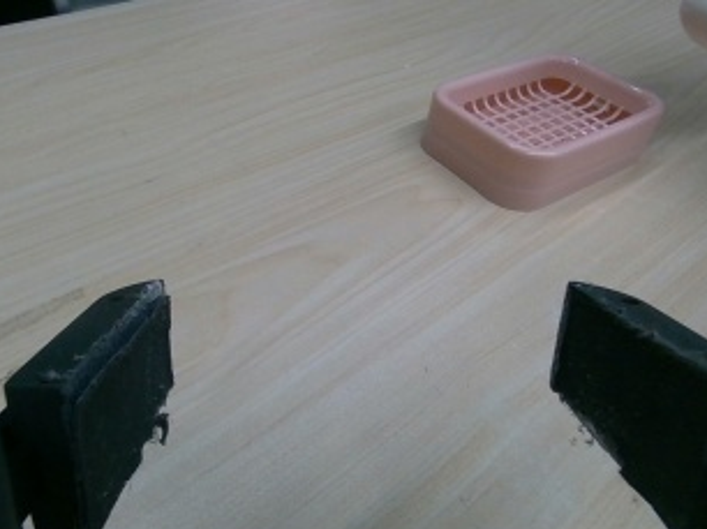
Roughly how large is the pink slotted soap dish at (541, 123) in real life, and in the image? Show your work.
Real size ≈ 13.2 cm
Edge pixels: (438, 159), (661, 101)
Size in the image = √((661 − 438)² + (159 − 101)²) = 230 px
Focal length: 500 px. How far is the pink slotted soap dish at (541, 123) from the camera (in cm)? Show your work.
Distance from the camera = focal length × real size ÷ size in the image = 500 × 13.2 ÷ 230 = 28.7 cm
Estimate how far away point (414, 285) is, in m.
0.228
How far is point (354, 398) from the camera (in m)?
0.189
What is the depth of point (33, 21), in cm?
39.7
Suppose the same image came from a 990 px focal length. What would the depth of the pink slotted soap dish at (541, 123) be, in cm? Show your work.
Distance from the camera = focal length × real size ÷ size in the image = 990 × 13.2 ÷ 230 = 56.8 cm
